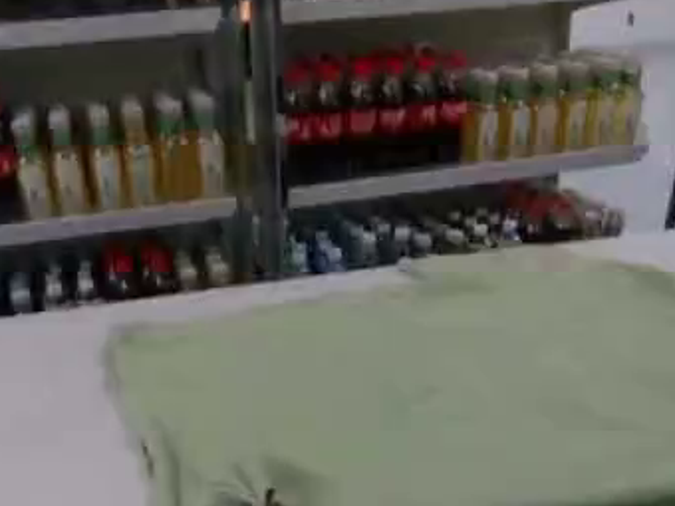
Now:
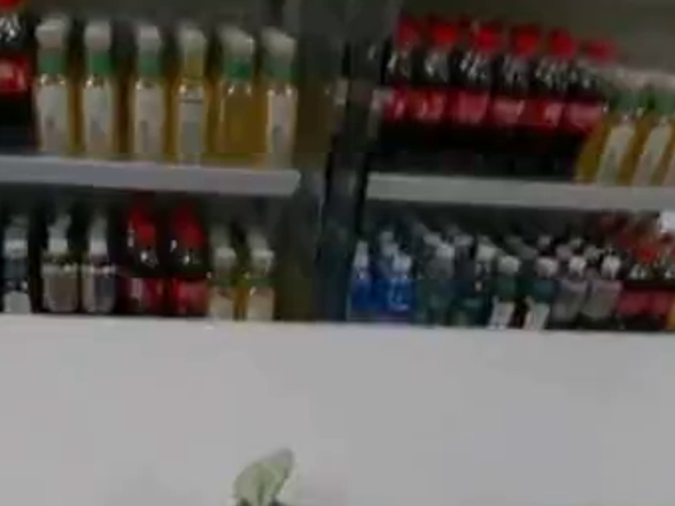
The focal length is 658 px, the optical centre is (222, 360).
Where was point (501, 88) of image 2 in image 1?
[383, 101]
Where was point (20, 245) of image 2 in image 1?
[24, 293]
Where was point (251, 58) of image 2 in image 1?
[180, 116]
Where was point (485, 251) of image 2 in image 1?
[401, 232]
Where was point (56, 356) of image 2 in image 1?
[63, 329]
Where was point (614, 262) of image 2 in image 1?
[512, 223]
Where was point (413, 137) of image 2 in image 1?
[321, 153]
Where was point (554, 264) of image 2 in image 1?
[462, 233]
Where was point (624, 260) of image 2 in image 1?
[520, 220]
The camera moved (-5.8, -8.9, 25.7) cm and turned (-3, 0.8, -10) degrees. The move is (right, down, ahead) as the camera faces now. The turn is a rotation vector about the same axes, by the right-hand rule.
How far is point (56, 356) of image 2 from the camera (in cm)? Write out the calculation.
Match in image 1: (63, 329)
Lens distortion: small
Without the rotation = (63, 329) rotated by (3, -0.8, 10) degrees = (63, 266)
Parallax in y = 266 - 356 = -90 px
Pixels from centre = 266 - 360 = -94 px
Depth = (focal length * move down - pixels from centre * move ahead) / parallax = (658 * (-8.9) - (-94) * 25.7) / (-90) = (-5856.2 - (-2415.8)) / (-90) = -3440.4 / (-90) = 38.2 cm
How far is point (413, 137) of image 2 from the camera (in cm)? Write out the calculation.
Match in image 1: (321, 153)
Lens distortion: small
Without the rotation = (321, 153) rotated by (3, -0.8, 10) degrees = (351, 135)
Parallax in x = 351 - 413 = -62 px
Pixels from centre = 351 - 222 = 129 px
Depth = (focal length * move right - pixels from centre * move ahead) / parallax = (658 * (-5.8) - 129 * 25.7) / (-62) = (-3816.4 - 3315.3) / (-62) = -7131.7 / (-62) = 115.0 cm
